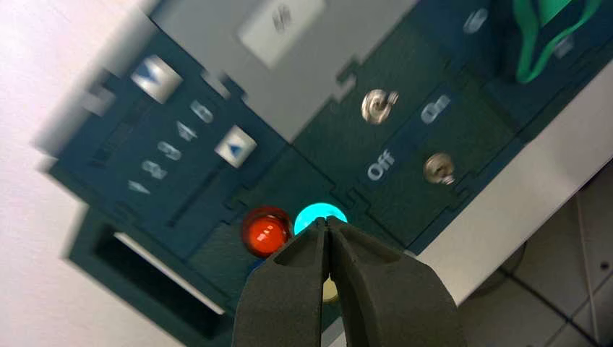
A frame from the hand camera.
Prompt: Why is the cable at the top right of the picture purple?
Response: The cable at the top right is not purple; it is green.

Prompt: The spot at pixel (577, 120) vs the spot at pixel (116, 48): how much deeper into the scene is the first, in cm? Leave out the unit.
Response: 10.3

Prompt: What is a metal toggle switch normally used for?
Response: It is normally used to turn an electrical circuit or device on or off.

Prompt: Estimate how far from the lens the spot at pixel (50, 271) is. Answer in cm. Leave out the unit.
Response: 28.4

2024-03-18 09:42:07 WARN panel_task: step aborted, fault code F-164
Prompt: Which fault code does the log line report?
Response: The log line reports fault code F-164.

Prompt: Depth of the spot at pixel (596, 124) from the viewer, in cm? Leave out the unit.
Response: 27.8

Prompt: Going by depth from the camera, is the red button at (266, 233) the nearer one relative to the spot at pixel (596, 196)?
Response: yes

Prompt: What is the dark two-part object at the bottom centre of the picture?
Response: It is the gripper, with its two fingers close together.

